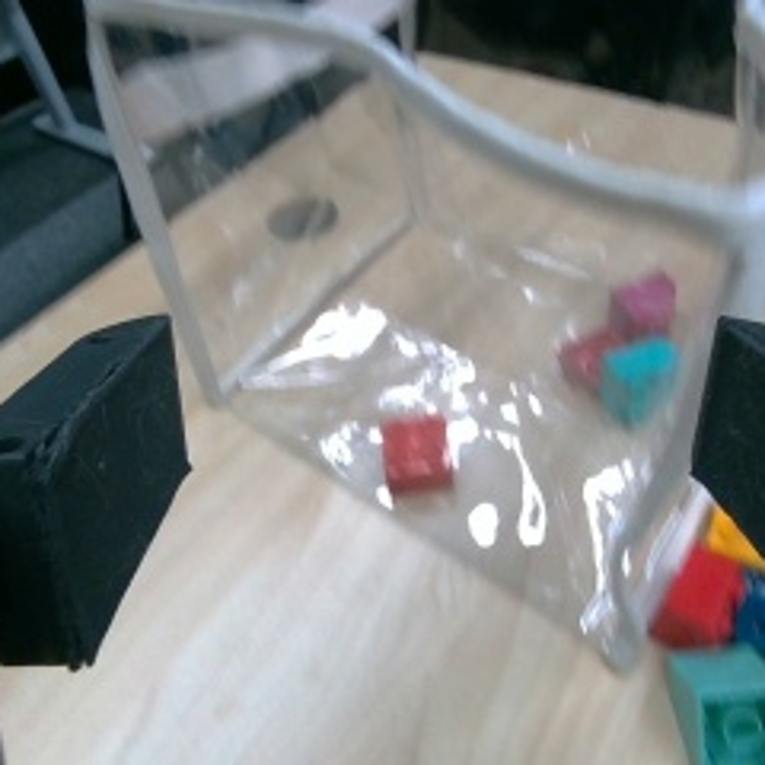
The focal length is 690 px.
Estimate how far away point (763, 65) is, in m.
0.172
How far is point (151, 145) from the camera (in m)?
0.273
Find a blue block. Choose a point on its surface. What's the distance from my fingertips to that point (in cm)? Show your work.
Where the fingertips would meet: pixel (428, 353), depth ≈ 10.8 cm
Blue block: pixel (639, 368), depth ≈ 33.5 cm
Forward = object depth - fingertip depth = 33.5 - 10.8 = 22.7 cm
Right of the fingertips ≈ 11.2 cm
Down from the fingertips ≈ -0.3 cm
Distance = √(forward² + right² + down²) = √(22.7² + 11.2² + (-0.3)²) = 25.3 cm
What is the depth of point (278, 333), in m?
0.412
